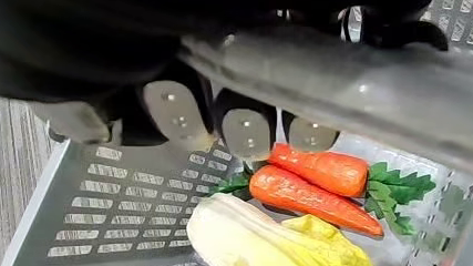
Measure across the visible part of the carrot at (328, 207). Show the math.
True size: about 14.0 cm
Opposite edges: (252, 177), (383, 229)
Size in pixels = sqrt((383 - 252)^2 + (229 - 177)^2) = 141 px
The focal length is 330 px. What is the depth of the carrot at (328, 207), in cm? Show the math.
Distance = focal length * true size / size in pixels = 330 * 14.0 / 141 = 32.8 cm
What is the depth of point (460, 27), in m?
0.268
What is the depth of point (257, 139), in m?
0.094
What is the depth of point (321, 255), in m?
0.301
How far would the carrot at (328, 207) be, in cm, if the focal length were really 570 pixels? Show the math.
Distance = focal length * true size / size in pixels = 570 * 14.0 / 141 = 56.6 cm
